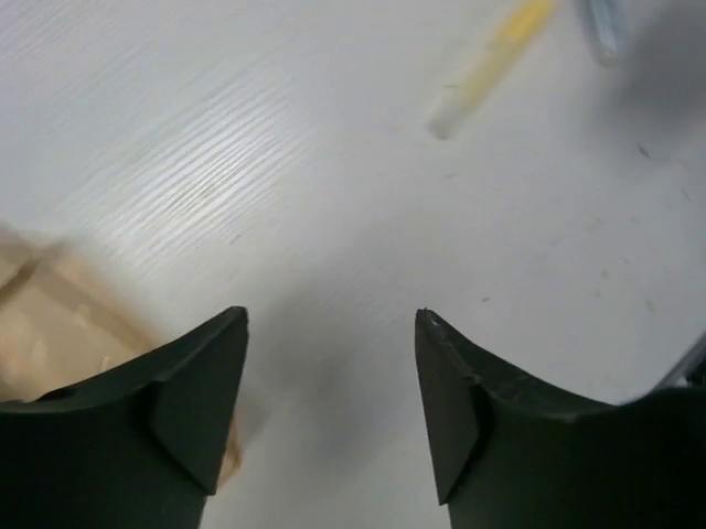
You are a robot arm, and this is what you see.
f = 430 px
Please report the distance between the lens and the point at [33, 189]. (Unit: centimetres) 24.6 centimeters
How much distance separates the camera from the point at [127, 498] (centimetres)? 7.3 centimeters
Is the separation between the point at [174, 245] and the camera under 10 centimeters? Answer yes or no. No
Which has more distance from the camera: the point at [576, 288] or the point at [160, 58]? The point at [576, 288]
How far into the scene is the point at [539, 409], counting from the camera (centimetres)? 6.4 centimeters
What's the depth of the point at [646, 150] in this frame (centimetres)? 34.2 centimeters
